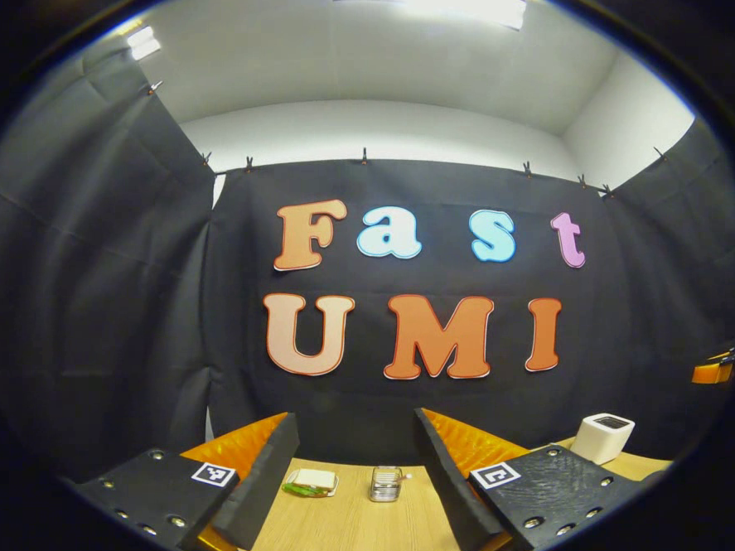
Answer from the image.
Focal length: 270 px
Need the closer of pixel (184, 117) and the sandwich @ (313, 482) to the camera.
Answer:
The sandwich @ (313, 482) is in front.
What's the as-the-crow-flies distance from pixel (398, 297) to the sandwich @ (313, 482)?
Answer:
Around 27.7 inches, point to point.
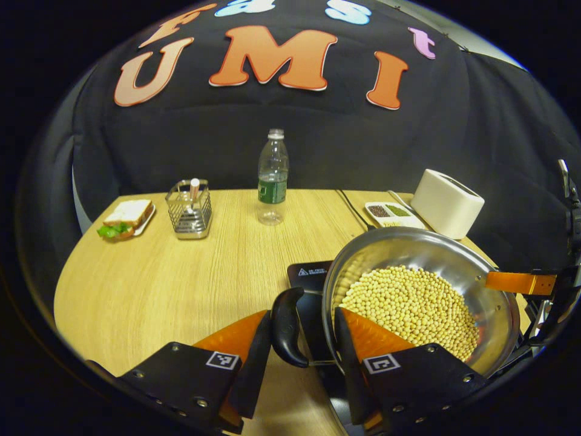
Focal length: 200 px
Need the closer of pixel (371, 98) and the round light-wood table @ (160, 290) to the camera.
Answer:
The round light-wood table @ (160, 290) is in front.
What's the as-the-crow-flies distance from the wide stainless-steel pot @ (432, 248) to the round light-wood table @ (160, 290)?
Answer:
Around 17.3 inches, point to point.
